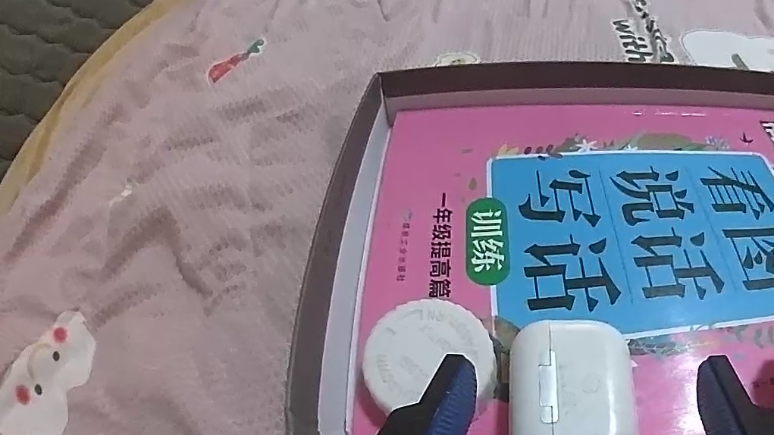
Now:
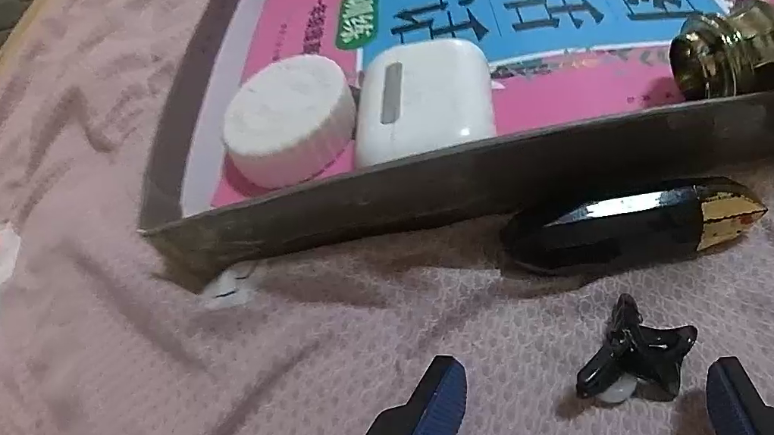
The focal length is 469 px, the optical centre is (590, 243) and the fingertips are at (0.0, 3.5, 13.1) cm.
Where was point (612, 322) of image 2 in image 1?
out of view
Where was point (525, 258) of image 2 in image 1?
out of view
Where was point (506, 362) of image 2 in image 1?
out of view
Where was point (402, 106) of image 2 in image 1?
[560, 406]
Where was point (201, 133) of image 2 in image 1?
[329, 346]
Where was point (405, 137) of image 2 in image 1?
out of view
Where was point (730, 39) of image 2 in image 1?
out of view
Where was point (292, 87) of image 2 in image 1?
[436, 342]
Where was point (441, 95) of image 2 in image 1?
[596, 399]
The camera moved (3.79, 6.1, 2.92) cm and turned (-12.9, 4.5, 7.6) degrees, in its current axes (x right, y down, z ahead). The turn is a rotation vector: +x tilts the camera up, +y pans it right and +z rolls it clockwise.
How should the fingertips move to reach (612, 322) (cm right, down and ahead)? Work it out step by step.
In image 1: out of view, so can't triangulate
Depth by eye ≈ 13.8 cm
Right of the camera = (x - centre x) × depth / focal length = (612 - 590) × 13.8 / 469 = 0.6 cm
Down from the camera = (y - centre y) × depth / focal length = (322 - 243) × 13.8 / 469 = 2.3 cm
From the fingertips = (right, down, depth) - fingertips = (0.6, 2.3, 13.8) - (0.0, 3.5, 13.1) = (0.6, -1.2, 0.7) cm
Would the fingertips close on that exact spot? maybe
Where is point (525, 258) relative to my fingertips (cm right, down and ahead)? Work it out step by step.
In image 1: out of view, so can't triangulate
Depth by eye ≈ 13.7 cm
Right of the camera = (x - centre x) × depth / focal length = (525 - 590) × 13.7 / 469 = -1.9 cm
Down from the camera = (y - centre y) × depth / focal length = (258 - 243) × 13.7 / 469 = 0.4 cm
From the fingertips = (right, down, depth) - fingertips = (-1.9, 0.4, 13.7) - (0.0, 3.5, 13.1) = (-1.9, -3.1, 0.6) cm
Would the fingertips close on that exact spot? no
